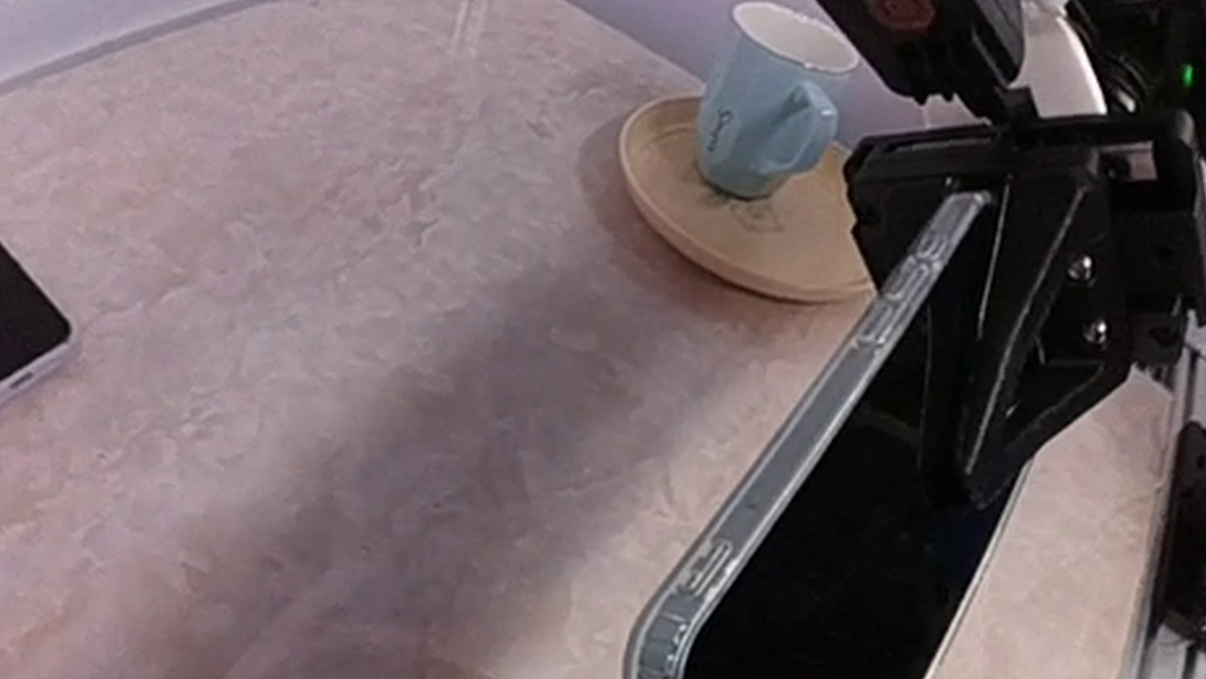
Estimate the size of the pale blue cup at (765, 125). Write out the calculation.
True size ≈ 12.3 cm
Edge pixels: (742, 196), (802, 16)
Apparent size = sqrt((802 - 742)^2 + (196 - 16)^2) = 190 px
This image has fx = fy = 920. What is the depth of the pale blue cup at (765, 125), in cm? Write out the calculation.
Depth = focal length * true size / apparent size = 920 * 12.3 / 190 = 59.6 cm
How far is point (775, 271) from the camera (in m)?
0.533
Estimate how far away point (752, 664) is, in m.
0.139
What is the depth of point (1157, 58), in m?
0.262
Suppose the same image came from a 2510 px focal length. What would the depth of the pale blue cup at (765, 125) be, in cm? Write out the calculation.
Depth = focal length * true size / apparent size = 2510 * 12.3 / 190 = 162.5 cm
